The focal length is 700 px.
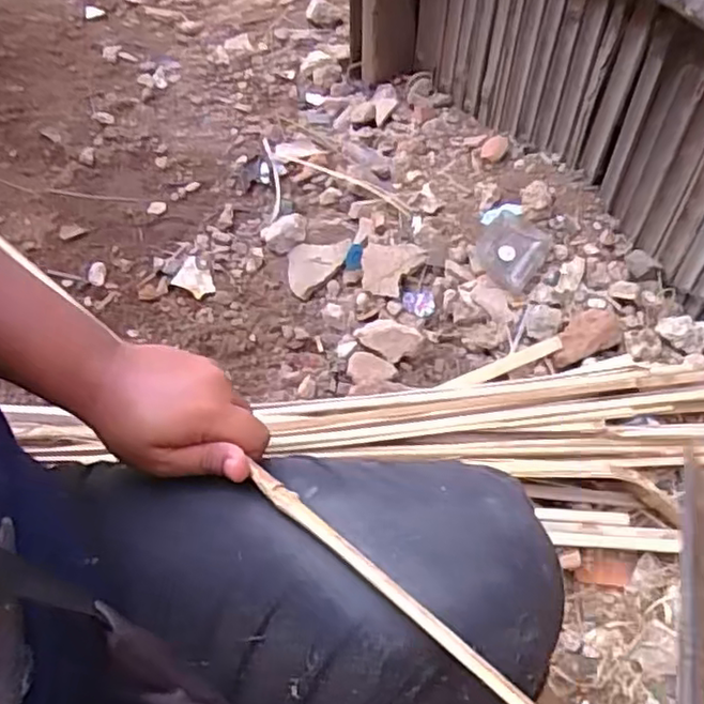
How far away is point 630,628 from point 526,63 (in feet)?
2.763

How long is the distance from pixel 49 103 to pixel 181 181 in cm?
37.0

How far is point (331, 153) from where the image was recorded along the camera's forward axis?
4.063 ft

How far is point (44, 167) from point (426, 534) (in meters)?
1.155

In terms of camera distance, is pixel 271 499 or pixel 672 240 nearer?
pixel 271 499

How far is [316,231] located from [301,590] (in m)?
0.839

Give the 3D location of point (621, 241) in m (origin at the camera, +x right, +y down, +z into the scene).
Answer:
(0.403, -0.166, 1.040)

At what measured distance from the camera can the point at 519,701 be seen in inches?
13.18

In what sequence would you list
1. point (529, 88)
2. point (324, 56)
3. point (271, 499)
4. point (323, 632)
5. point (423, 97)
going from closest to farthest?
point (323, 632), point (271, 499), point (529, 88), point (423, 97), point (324, 56)

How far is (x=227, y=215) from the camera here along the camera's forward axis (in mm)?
1195

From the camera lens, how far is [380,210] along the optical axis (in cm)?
111.2

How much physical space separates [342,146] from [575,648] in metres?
0.889

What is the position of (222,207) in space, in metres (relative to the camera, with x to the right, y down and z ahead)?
(-0.226, -0.252, 1.209)

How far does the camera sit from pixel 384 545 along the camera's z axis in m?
0.403

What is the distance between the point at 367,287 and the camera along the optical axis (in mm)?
1030

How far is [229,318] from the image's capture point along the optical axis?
3.471 ft

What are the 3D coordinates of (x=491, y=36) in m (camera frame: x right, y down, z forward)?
(0.236, -0.532, 1.173)

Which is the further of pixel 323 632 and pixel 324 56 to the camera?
pixel 324 56

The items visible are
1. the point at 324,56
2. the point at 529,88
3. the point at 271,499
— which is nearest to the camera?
the point at 271,499

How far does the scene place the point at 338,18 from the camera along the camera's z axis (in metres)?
1.552

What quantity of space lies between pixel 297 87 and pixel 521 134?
50.4cm

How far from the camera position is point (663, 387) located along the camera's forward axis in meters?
0.864

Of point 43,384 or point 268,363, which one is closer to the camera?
point 43,384
